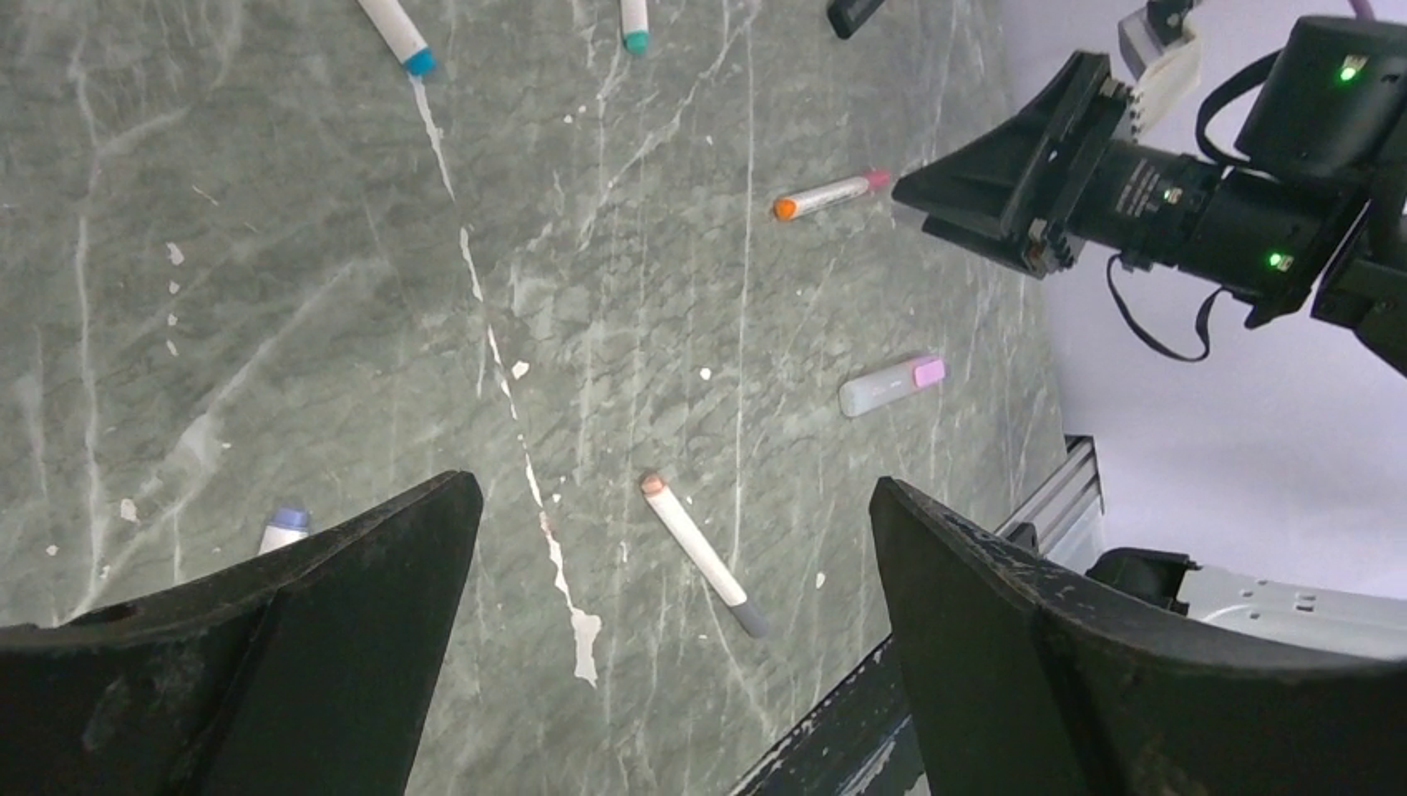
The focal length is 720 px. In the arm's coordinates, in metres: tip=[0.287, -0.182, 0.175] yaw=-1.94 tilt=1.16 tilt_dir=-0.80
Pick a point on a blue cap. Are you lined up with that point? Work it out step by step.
Blue cap: pixel (422, 62)
Going straight down, the gripper lands at: (379, 476)
Error right in the image ≈ 0.004 m
Error up in the image ≈ 0.164 m
Image right, in the arm's axes = (cos(yaw), sin(yaw)) = (cos(-1.94), sin(-1.94)) = (-0.361, -0.933)
Image up, in the arm's axes = (-sin(yaw), cos(yaw)) = (0.933, -0.361)
Move = error right × image right + error up × image up = 0.004 × (-0.361, -0.933) + 0.164 × (0.933, -0.361) = (0.152, -0.063) m
New position = tip + move = (0.287, -0.182) + (0.152, -0.063) = (0.439, -0.245) m
Distance to move = √(0.152² + (-0.063)²) = 0.165 m
Lined up (within 0.02 m)? 0.165 ≥ 0.02, so no
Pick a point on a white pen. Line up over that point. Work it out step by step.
White pen: pixel (657, 490)
Going straight down, the gripper lands at: (379, 476)
Error right in the image ≈ 0.132 m
Error up in the image ≈ -0.007 m
Image right, in the arm's axes = (cos(yaw), sin(yaw)) = (cos(-1.94), sin(-1.94)) = (-0.361, -0.933)
Image up, in the arm's axes = (-sin(yaw), cos(yaw)) = (0.933, -0.361)
Move = error right × image right + error up × image up = 0.132 × (-0.361, -0.933) + (-0.007) × (0.933, -0.361) = (-0.054, -0.121) m
New position = tip + move = (0.287, -0.182) + (-0.054, -0.121) = (0.233, -0.303) m
Distance to move = √((-0.054)² + (-0.121)²) = 0.133 m
Already lined up (within 0.02 m)? 0.133 ≥ 0.02, so no
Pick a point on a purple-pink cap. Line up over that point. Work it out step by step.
Purple-pink cap: pixel (929, 372)
Going straight down, the gripper lands at: (379, 476)
Error right in the image ≈ 0.379 m
Error up in the image ≈ 0.076 m
Image right, in the arm's axes = (cos(yaw), sin(yaw)) = (cos(-1.94), sin(-1.94)) = (-0.361, -0.933)
Image up, in the arm's axes = (-sin(yaw), cos(yaw)) = (0.933, -0.361)
Move = error right × image right + error up × image up = 0.379 × (-0.361, -0.933) + 0.076 × (0.933, -0.361) = (-0.066, -0.381) m
New position = tip + move = (0.287, -0.182) + (-0.066, -0.381) = (0.221, -0.563) m
Distance to move = √((-0.066)² + (-0.381)²) = 0.387 m
Already lined up (within 0.02 m)? 0.387 ≥ 0.02, so no
